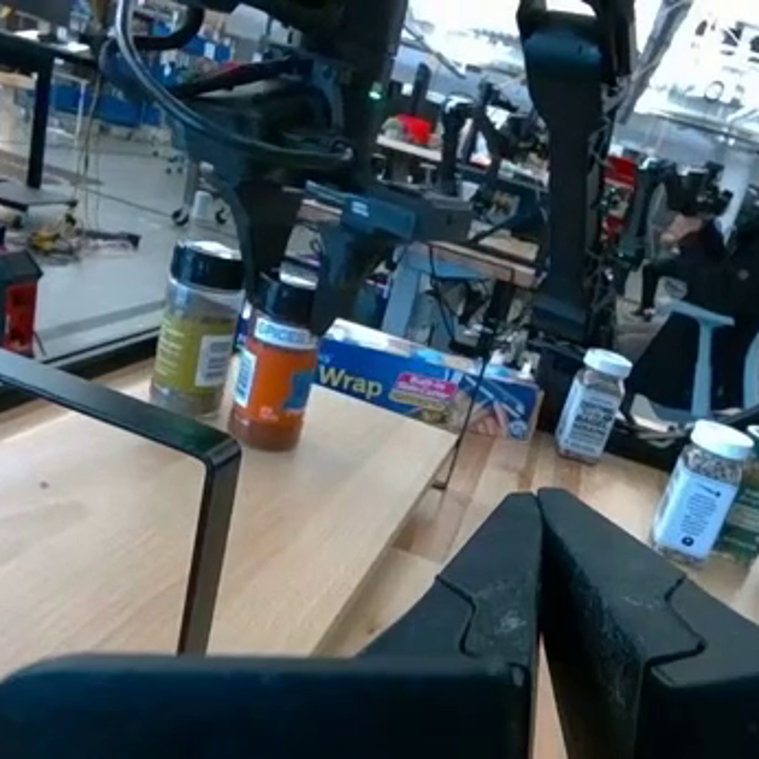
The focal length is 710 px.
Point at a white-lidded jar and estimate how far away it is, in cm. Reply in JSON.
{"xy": [597, 391], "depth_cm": 68.2}
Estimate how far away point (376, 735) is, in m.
0.035
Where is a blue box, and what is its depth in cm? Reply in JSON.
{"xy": [378, 369], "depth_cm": 67.2}
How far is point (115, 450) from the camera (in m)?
0.389
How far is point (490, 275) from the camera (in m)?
2.163
